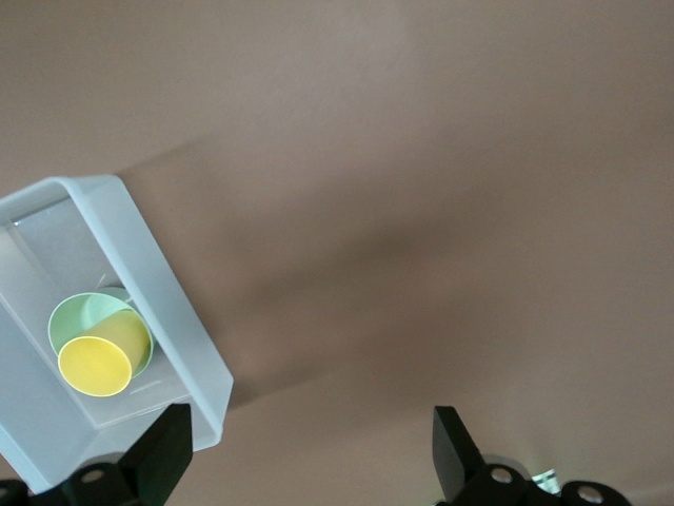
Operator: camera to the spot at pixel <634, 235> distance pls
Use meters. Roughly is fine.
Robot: approx. 0.48 meters
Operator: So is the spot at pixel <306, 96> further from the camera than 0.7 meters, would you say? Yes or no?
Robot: no
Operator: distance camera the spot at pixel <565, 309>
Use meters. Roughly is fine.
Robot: approx. 0.51 meters
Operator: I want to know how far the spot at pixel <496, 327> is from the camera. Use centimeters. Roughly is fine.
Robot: approx. 52 centimeters
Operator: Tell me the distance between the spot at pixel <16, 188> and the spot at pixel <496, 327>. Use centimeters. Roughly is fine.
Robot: approx. 60 centimeters
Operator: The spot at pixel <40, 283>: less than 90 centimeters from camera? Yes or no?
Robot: yes
